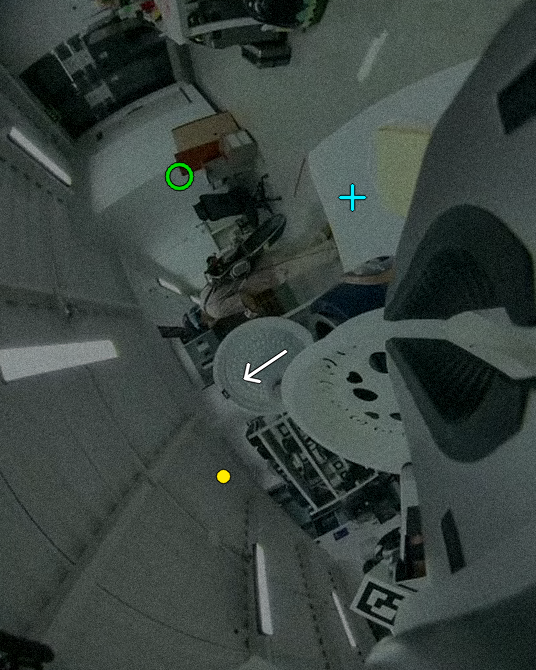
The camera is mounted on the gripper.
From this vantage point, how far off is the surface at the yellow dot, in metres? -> About 3.051 meters.
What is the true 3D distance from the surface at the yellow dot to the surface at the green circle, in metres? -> About 4.778 meters, straight-line.
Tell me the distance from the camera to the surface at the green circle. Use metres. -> Depth: 2.343 meters.
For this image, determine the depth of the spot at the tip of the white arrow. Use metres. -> Around 0.492 meters.
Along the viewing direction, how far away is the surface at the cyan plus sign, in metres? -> Roughly 0.370 meters.
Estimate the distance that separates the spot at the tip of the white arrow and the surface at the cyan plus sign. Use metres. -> Estimated: 0.496 meters.
